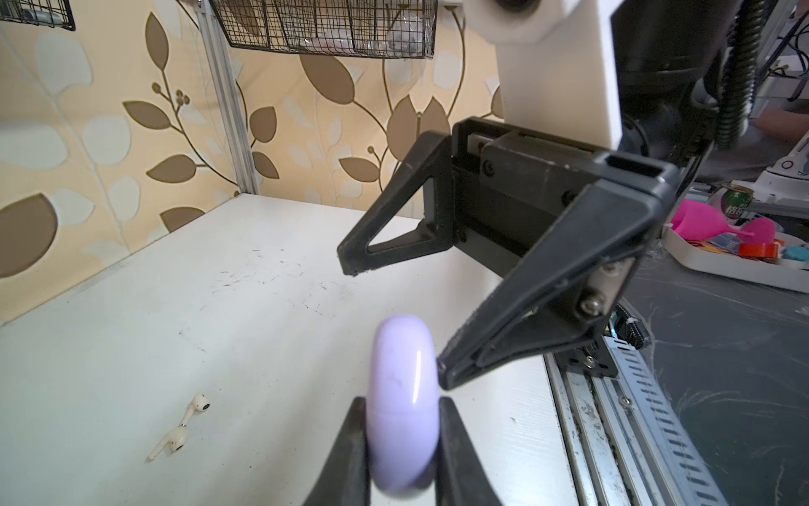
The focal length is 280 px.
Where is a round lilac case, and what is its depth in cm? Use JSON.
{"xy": [403, 392], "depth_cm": 7.2}
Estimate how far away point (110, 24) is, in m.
0.465
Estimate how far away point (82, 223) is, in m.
0.463
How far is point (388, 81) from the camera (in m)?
0.620
